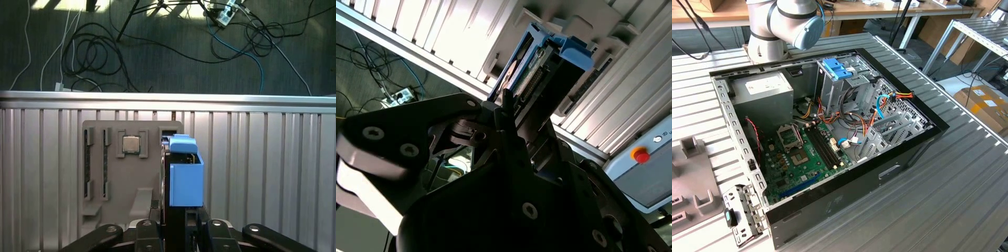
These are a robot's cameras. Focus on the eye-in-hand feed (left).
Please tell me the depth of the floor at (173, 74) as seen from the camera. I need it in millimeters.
The depth is 1274 millimeters.

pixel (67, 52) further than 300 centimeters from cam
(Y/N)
N

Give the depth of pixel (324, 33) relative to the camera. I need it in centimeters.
About 128.4 centimeters from the camera.

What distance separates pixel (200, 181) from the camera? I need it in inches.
That's 4.7 inches.

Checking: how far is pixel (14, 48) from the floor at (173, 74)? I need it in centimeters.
That's roughly 99.1 centimeters.

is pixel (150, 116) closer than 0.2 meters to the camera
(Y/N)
N

